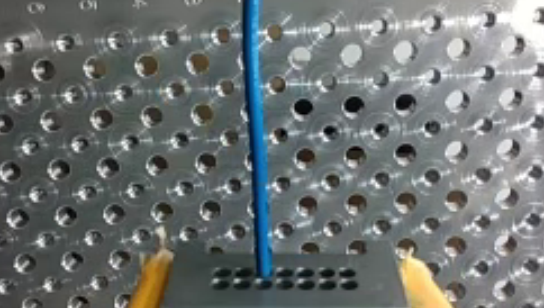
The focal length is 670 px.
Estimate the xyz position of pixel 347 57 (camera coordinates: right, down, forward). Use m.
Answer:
(0.029, -0.037, 0.262)

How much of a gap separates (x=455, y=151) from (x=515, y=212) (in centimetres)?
3.5

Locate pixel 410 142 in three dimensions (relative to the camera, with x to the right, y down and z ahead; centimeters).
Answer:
(5.5, -0.4, 26.9)

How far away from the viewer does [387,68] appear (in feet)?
0.860

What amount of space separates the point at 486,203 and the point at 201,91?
0.123 metres

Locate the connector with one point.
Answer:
(286, 288)

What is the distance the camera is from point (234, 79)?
0.265 metres

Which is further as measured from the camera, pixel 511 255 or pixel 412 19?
pixel 511 255

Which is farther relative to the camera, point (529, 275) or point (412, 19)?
point (529, 275)

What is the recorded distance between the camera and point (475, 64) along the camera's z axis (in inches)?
10.26

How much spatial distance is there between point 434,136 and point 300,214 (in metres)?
0.062

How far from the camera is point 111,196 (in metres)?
0.278

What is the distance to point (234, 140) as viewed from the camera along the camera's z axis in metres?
0.274

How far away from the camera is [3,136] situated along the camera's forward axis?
0.273 meters

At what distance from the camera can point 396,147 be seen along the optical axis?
269mm

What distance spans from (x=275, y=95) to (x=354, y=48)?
35mm

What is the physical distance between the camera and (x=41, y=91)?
0.881ft
